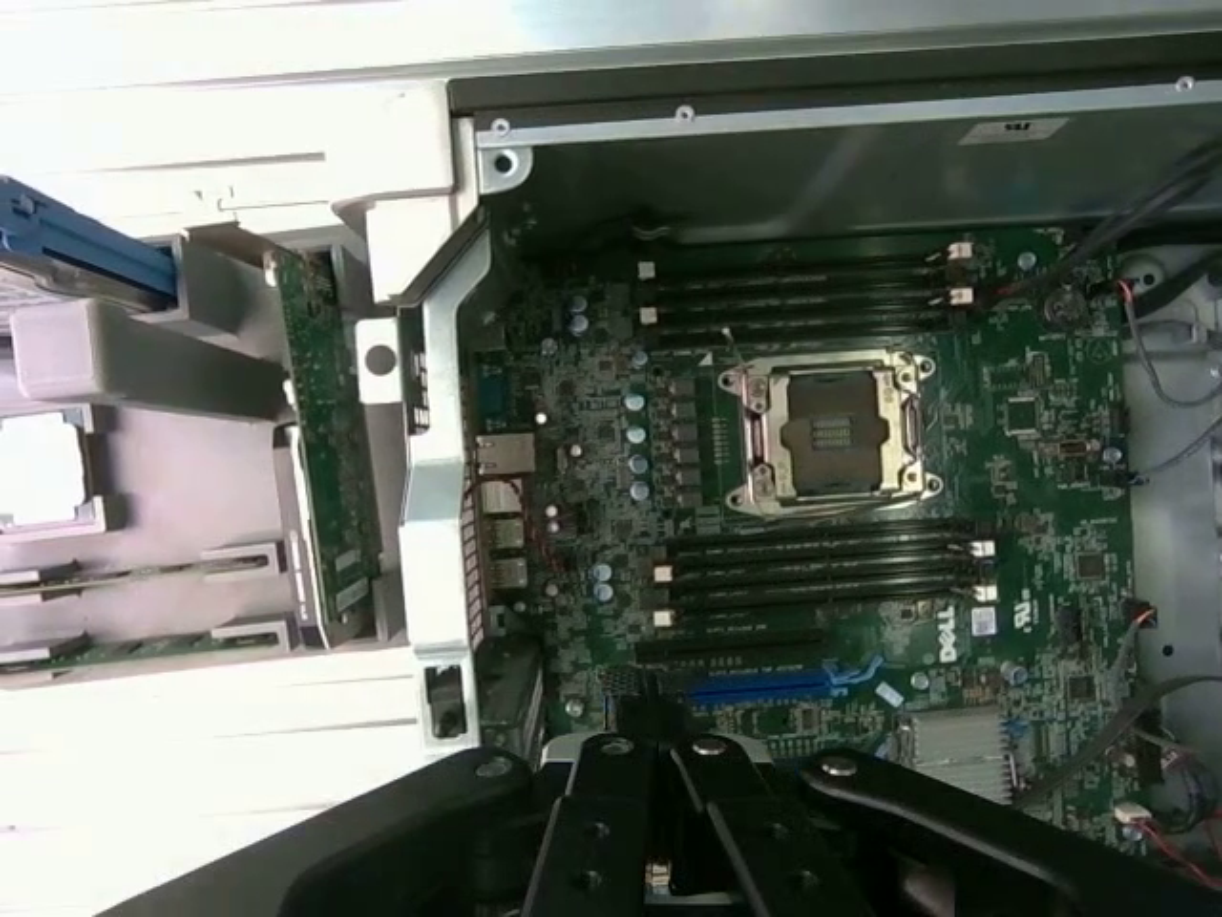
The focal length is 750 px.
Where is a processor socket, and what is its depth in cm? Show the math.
Position in the image: (829, 419)
Edge pixels: (743, 439), (920, 427)
Size in pixels = sqrt((920 - 743)^2 + (439 - 427)^2) = 177 px
Real size ≈ 8.4 cm
Depth = focal length * real size / size in pixels = 750 * 8.4 / 177 = 35.6 cm
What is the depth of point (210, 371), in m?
0.30
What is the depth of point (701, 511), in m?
0.35
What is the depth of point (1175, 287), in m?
0.36
